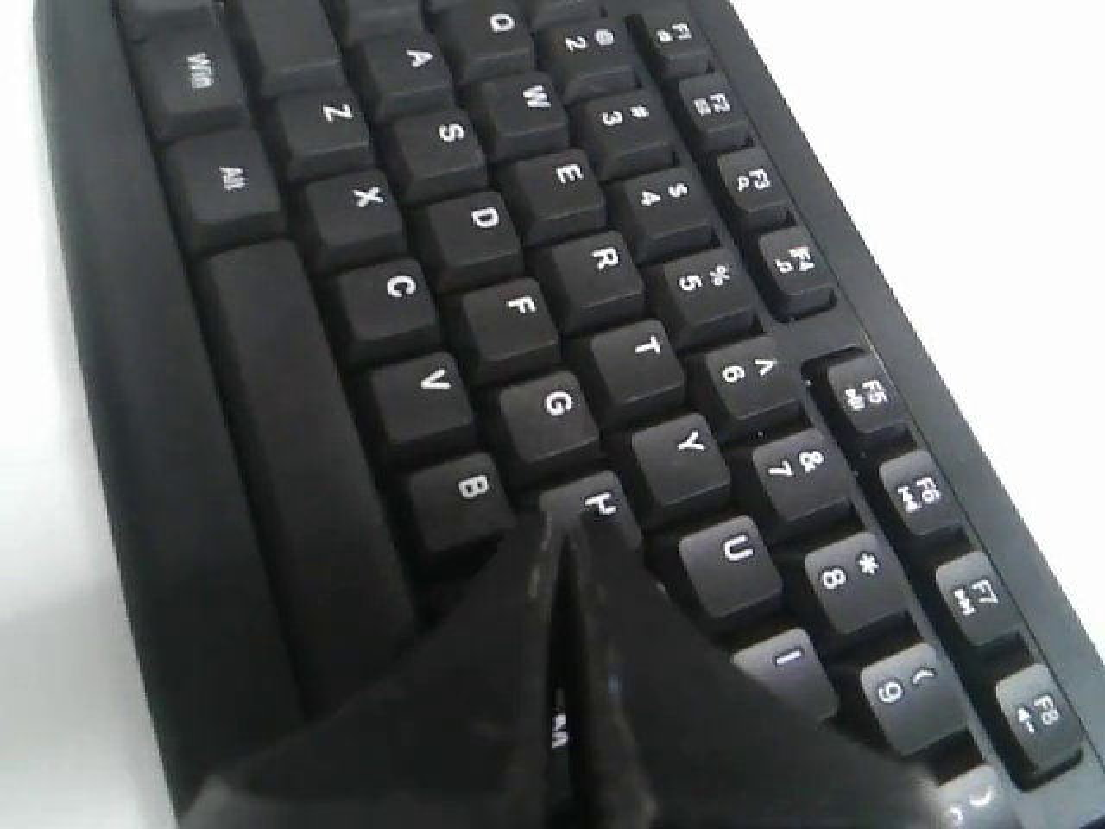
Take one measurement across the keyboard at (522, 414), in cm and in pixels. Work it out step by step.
True size ≈ 15.1 cm
Endpoints: (92, 414), (959, 414)
Size in the image = 959 - 92 = 867 px
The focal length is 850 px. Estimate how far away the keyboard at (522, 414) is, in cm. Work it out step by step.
Depth = focal length * true size / size in the image = 850 * 15.1 / 867 = 14.8 cm
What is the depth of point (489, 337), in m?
0.147
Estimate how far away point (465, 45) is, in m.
0.170
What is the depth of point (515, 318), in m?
0.149
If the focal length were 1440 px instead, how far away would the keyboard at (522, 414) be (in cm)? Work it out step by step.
Depth = focal length * true size / size in the image = 1440 * 15.1 / 867 = 25.1 cm
